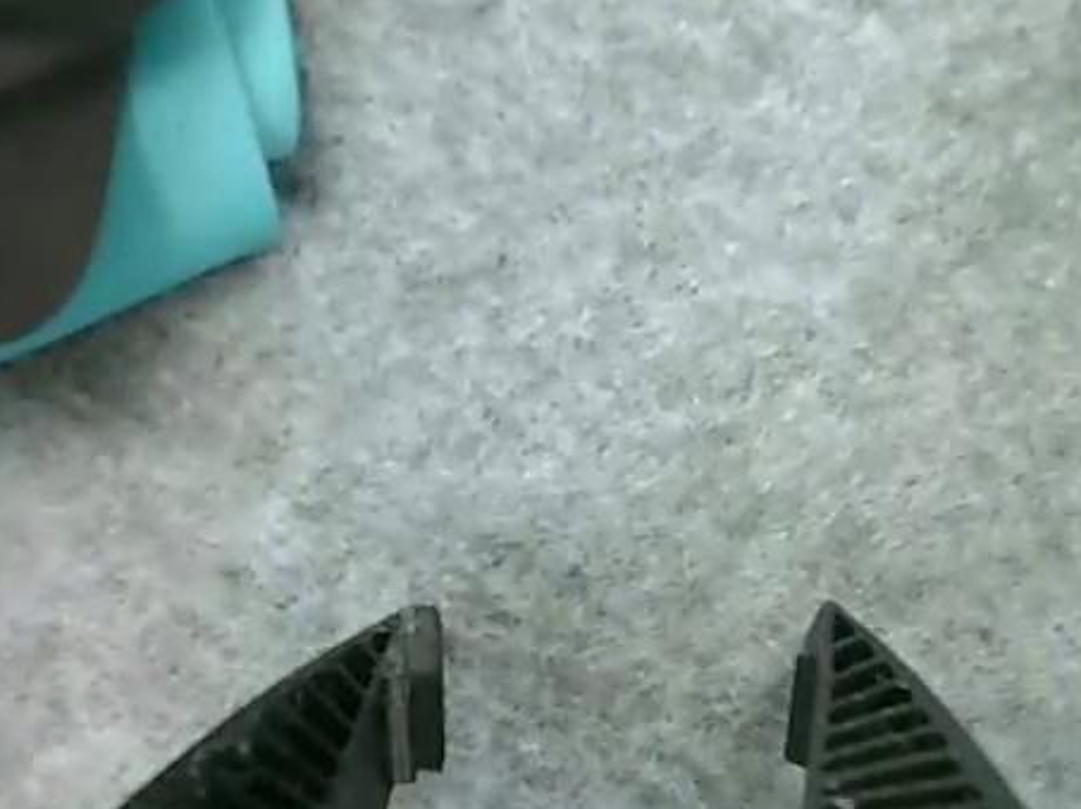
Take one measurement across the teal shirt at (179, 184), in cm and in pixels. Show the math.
Real span ≈ 1.8 cm
Endpoints: (115, 147), (274, 240)
Span in pixels = √((274 - 115)² + (240 - 147)²) = 184 px
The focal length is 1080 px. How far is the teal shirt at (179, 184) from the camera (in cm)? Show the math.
Distance from the camera = focal length × real span / span in pixels = 1080 × 1.8 / 184 = 10.6 cm
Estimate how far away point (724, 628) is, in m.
0.134
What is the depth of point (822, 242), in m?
0.127
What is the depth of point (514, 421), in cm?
12.7
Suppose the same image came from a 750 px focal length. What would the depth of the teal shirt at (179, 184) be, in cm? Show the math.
Distance from the camera = focal length × real span / span in pixels = 750 × 1.8 / 184 = 7.3 cm
